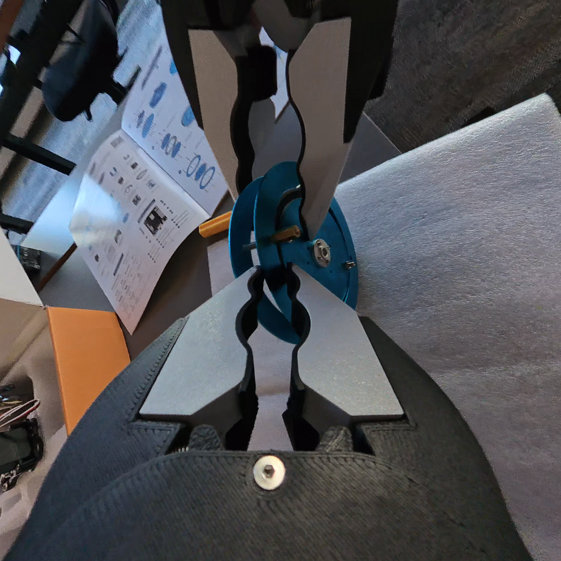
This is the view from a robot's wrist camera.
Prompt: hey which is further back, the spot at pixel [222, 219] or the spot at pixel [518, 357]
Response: the spot at pixel [222, 219]

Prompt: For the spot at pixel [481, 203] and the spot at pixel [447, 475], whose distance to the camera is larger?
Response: the spot at pixel [481, 203]

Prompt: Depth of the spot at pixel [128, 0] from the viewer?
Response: 83.3 inches

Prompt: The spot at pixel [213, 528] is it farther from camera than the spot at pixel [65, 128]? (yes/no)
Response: no

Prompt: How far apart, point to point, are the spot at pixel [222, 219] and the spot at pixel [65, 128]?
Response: 119.7 inches

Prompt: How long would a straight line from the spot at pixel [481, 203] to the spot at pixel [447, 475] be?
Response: 7.9 inches

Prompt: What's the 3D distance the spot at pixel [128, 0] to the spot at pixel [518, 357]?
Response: 127.6 inches

